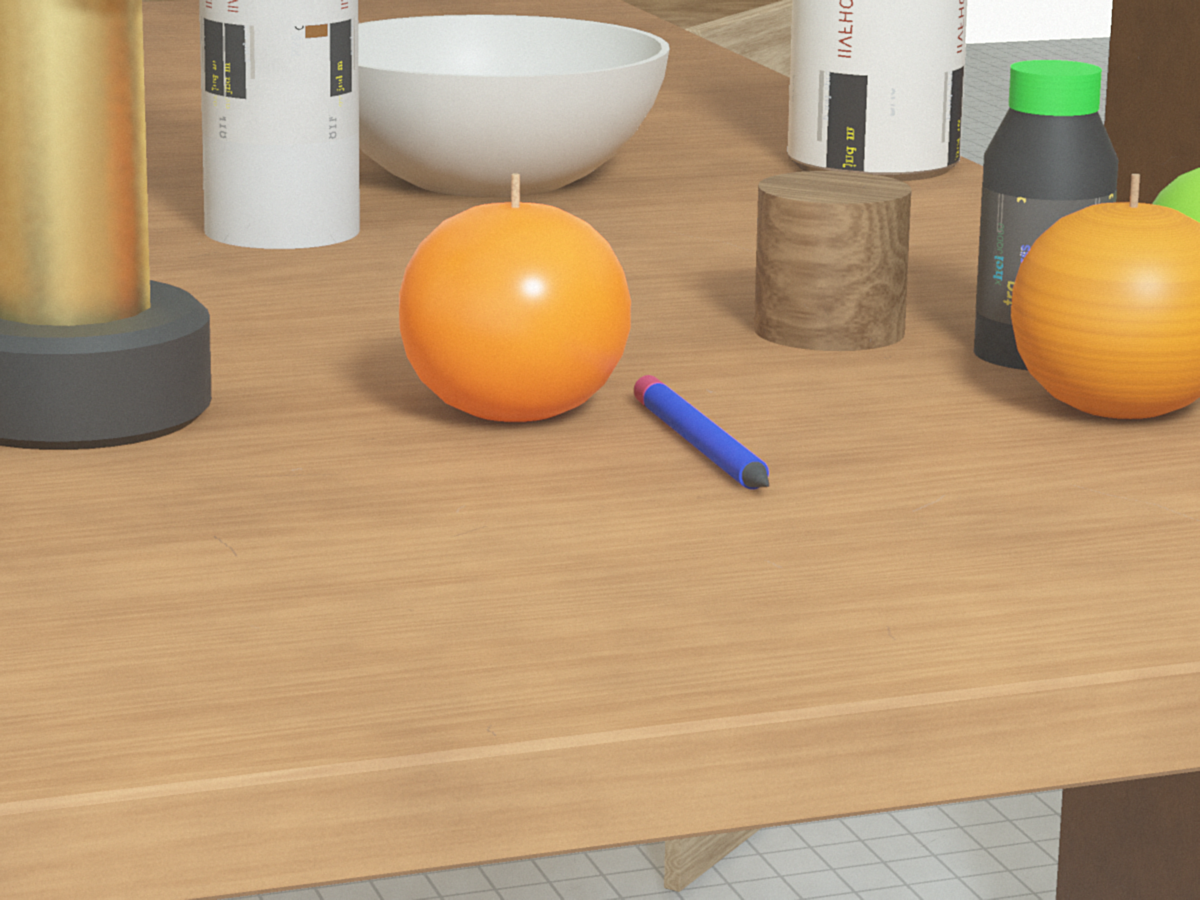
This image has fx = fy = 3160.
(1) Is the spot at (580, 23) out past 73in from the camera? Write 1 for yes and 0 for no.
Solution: 0
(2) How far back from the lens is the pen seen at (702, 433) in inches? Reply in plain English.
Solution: The photo places the pen seen at (702, 433) at a depth of 37.4in.
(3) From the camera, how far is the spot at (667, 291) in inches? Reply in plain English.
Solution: The distance between the lens and the spot at (667, 291) is 45.2in.
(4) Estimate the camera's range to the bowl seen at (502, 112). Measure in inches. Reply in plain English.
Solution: Relative to the camera, the bowl seen at (502, 112) sits at a depth of 48.9in.
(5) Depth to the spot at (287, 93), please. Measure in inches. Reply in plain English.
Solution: Along the camera's viewing axis, the spot at (287, 93) is 46.6in out.
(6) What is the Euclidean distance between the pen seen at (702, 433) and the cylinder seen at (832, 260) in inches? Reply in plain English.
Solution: Taking depth into account, the pen seen at (702, 433) and the cylinder seen at (832, 260) are 5.3in apart.
